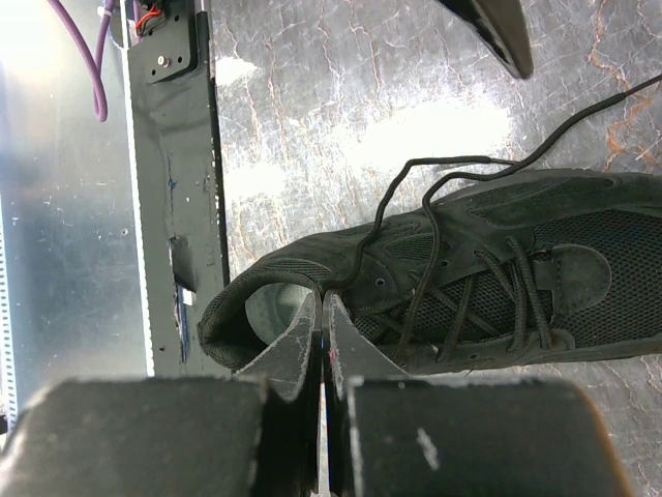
**Question:** If I'm looking through this camera, how far away is the surface at (90, 163) in inches? A rough figure will do. Number only.
**Answer:** 19

**Question:** distance camera the surface at (160, 65)
In inches, please. A rough figure will do. Number only.
**Answer:** 16

**Question:** Tell me the distance from the viewpoint to the surface at (549, 360). In inches, please. A rough figure will do. Number only.
**Answer:** 7

**Question:** Hey, which is nearer the camera, the surface at (395, 283) or the surface at (158, 315)?
**Answer:** surface at (395, 283)

**Question:** Camera-to-surface at (483, 319) range in inches? A rough figure will do. Number only.
**Answer:** 7

